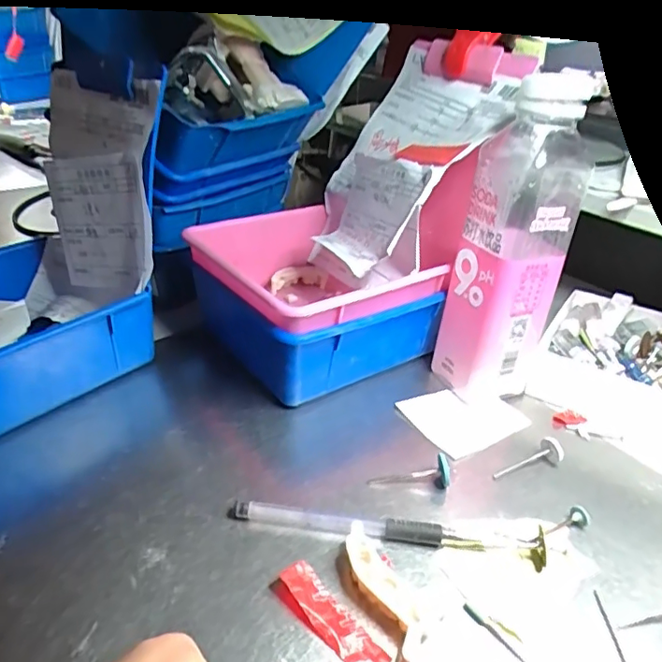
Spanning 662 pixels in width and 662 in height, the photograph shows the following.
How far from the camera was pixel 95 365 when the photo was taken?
385 mm

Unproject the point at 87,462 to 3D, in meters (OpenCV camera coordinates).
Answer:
(-0.151, 0.082, 0.346)

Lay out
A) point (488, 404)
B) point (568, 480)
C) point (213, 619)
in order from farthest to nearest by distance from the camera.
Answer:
1. point (488, 404)
2. point (568, 480)
3. point (213, 619)

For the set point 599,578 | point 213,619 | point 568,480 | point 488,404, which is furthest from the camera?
point 488,404

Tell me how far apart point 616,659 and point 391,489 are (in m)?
0.133

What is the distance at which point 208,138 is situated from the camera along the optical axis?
16.44 inches

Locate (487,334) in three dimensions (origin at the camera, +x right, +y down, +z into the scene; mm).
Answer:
(107, 2, 381)

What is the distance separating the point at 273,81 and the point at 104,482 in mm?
352

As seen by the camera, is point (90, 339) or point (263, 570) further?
point (90, 339)

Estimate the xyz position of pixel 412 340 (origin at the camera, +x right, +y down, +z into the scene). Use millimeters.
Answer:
(63, 8, 429)

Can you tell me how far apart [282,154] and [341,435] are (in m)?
0.304

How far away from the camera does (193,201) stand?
46.9 centimetres

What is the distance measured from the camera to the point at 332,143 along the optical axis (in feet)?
2.294

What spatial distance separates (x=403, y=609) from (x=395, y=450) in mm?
120

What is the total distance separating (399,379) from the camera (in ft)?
1.407

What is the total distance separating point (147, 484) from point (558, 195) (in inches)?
11.88

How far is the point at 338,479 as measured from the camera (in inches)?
13.26

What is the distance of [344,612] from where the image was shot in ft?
0.859

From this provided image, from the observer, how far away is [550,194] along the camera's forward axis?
339 millimetres

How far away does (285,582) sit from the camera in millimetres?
269

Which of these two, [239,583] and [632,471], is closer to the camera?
[239,583]

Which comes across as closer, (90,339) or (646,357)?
(90,339)

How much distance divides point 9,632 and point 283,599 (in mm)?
125
